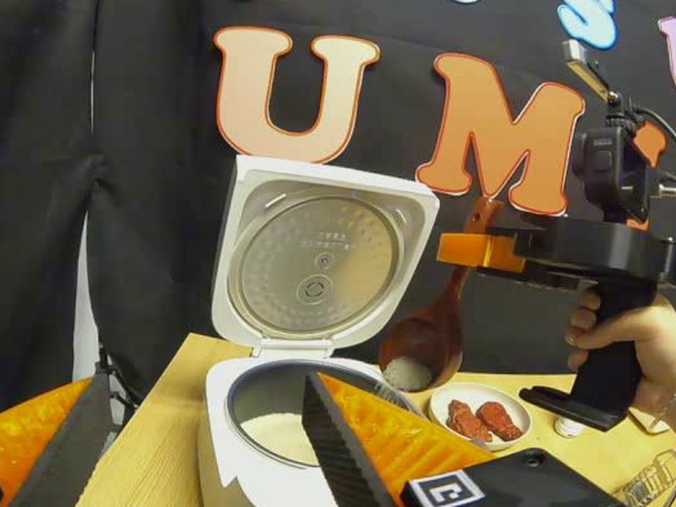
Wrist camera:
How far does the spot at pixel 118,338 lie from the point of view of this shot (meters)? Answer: 0.936 meters.
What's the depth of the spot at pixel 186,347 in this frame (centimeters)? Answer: 73.9 centimeters.
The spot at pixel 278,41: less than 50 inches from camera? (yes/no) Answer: Yes.
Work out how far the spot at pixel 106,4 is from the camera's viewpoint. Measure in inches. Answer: 25.3 inches.
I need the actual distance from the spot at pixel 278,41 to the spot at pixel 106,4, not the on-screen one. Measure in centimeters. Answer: 41.1 centimeters.
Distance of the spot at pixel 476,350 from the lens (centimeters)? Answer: 89.5 centimeters.
